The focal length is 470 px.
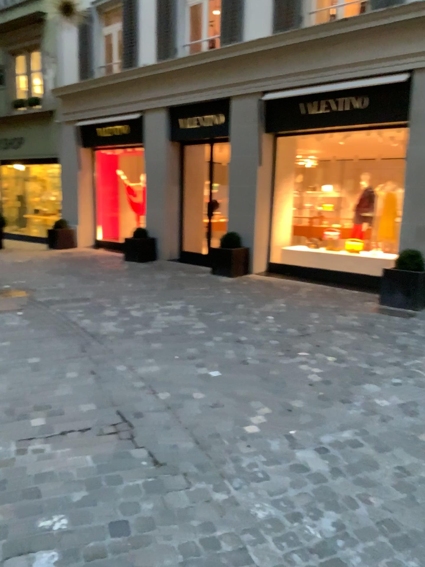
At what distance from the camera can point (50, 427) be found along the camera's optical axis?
2.74 meters

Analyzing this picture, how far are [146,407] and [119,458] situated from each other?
64 cm

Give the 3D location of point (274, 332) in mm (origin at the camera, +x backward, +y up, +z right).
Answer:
(-4848, -563, 644)

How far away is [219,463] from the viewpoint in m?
2.43

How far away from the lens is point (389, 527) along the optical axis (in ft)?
6.50

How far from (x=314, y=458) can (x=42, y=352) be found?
8.41 feet

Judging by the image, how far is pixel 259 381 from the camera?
3549 millimetres

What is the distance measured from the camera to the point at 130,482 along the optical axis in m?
2.24

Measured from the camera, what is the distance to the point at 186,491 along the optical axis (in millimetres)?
2188

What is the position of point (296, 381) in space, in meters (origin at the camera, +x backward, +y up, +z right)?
(-3.56, -0.78, 0.64)

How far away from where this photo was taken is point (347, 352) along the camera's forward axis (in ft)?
13.9

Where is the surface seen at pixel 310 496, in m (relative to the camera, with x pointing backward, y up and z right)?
(-2.17, -1.00, 0.45)

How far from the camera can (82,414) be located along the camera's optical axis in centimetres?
293

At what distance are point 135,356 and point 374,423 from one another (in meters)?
2.03

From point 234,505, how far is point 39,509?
0.84 metres

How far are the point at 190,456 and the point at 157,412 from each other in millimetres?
575

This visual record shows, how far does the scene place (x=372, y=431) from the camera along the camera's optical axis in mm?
2783
